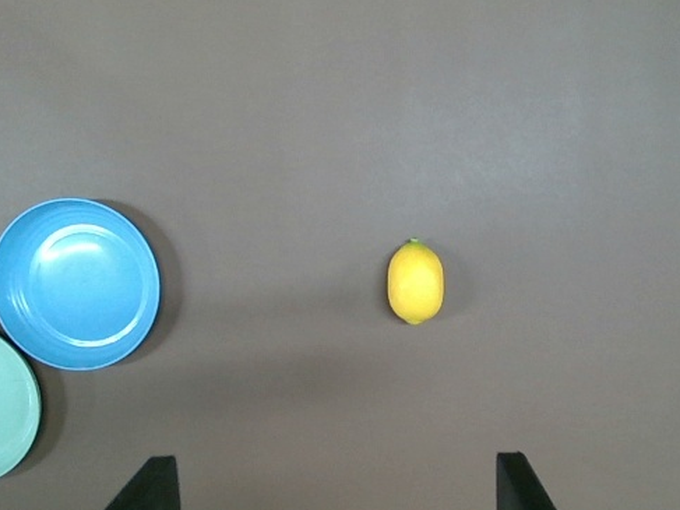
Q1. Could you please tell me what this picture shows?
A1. The picture shows a yellow lemon and two plates, one blue and one pale green, on a plain grey surface.

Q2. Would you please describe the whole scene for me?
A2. A plain grey surface is seen from above, with a blue plate and part of a mint-green plate on the left and a lemon to the right of them. Two dark gripper fingers poke in at the bottom edge. The rest of the surface is empty.

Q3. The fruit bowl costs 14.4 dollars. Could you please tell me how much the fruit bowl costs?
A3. The fruit bowl costs 14.4 dollars.

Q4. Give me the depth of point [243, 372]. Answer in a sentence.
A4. Measured from the camera, point [243, 372] is 64.9 centimeters away.

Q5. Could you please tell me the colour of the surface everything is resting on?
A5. Brownish grey

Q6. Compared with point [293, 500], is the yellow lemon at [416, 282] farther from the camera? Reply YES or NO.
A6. NO

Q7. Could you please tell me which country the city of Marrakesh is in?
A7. Marrakesh is in Morocco.

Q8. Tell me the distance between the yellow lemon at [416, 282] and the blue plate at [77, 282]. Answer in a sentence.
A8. Going straight from the yellow lemon at [416, 282] to the blue plate at [77, 282] covers 40.0 centimeters.

